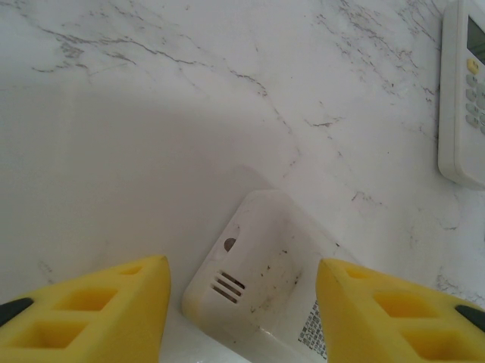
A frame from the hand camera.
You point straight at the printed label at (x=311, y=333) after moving 2.3 cm to the right and 2.3 cm down.
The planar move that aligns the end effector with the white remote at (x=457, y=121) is 13.2 cm to the right and 1.4 cm up.
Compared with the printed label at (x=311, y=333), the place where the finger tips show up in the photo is higher.
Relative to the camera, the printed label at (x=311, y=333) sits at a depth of 10.2 cm.
